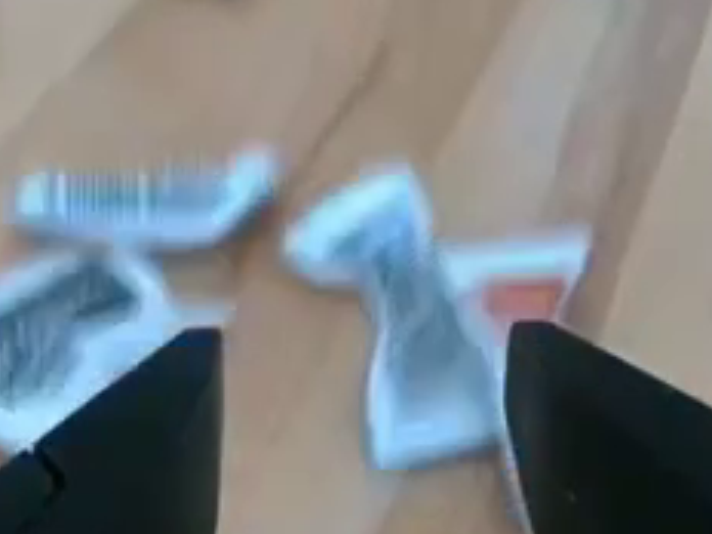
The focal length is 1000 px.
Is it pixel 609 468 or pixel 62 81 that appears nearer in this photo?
pixel 609 468

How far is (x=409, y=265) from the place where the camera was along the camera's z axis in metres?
0.203

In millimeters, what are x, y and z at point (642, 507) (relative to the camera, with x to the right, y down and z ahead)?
(21, 18, 78)

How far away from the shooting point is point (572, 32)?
260 millimetres

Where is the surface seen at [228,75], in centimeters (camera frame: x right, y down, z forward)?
(-3.2, -4.8, 24.5)

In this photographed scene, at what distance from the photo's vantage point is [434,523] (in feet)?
0.591

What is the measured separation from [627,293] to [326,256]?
6.2 cm

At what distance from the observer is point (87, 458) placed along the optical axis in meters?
0.072

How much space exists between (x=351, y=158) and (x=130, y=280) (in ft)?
0.199

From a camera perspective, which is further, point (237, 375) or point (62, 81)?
point (62, 81)

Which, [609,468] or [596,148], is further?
[596,148]

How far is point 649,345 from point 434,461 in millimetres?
51

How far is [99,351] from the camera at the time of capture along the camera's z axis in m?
0.188

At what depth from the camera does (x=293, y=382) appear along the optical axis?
19.5 cm

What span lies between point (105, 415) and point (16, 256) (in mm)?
140

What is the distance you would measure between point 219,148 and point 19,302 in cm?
6.0

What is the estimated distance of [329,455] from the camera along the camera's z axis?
0.611 ft

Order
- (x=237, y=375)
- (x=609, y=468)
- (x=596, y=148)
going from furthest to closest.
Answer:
(x=596, y=148) → (x=237, y=375) → (x=609, y=468)

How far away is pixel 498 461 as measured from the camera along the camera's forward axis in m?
0.187

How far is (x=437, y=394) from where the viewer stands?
190 mm

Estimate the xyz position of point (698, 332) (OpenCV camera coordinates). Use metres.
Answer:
(0.067, 0.013, 0.206)

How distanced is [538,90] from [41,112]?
122 mm

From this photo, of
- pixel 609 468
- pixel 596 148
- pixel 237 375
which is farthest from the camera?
pixel 596 148
